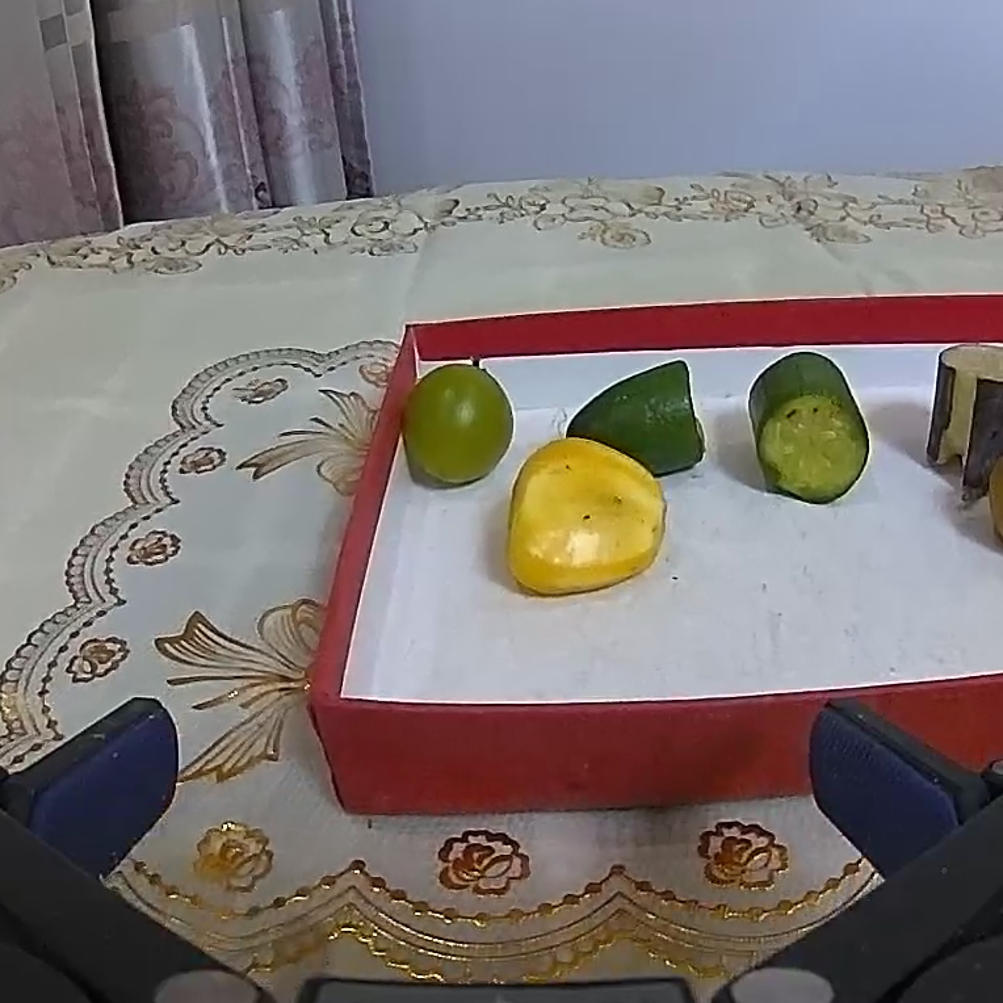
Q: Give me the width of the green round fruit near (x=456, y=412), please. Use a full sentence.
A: Width-wise, the green round fruit near (x=456, y=412) comes in at 3 centimeters.
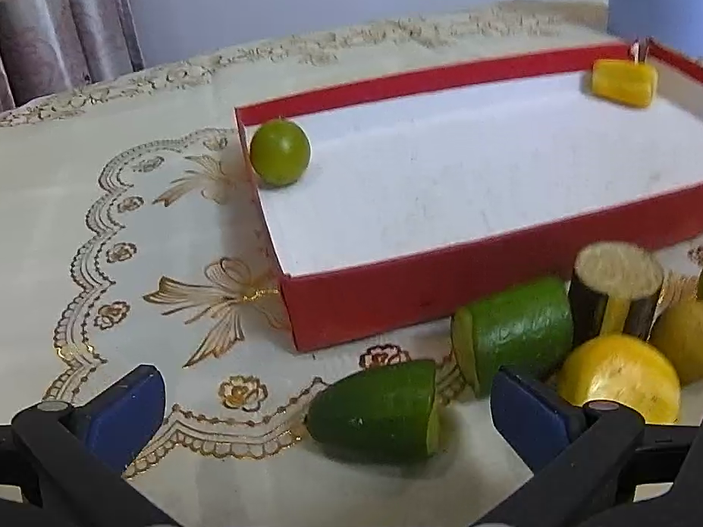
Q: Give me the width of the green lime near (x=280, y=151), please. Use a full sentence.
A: Width-wise, the green lime near (x=280, y=151) comes in at 3 centimeters.
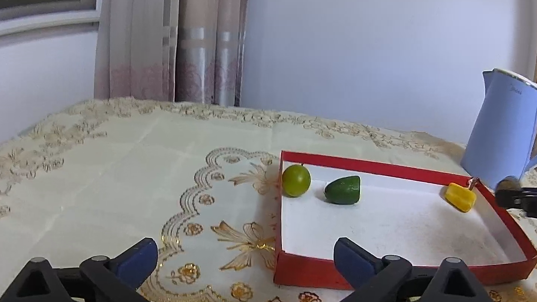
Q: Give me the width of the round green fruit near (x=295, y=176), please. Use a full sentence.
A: Width-wise, the round green fruit near (x=295, y=176) comes in at 3 centimeters.
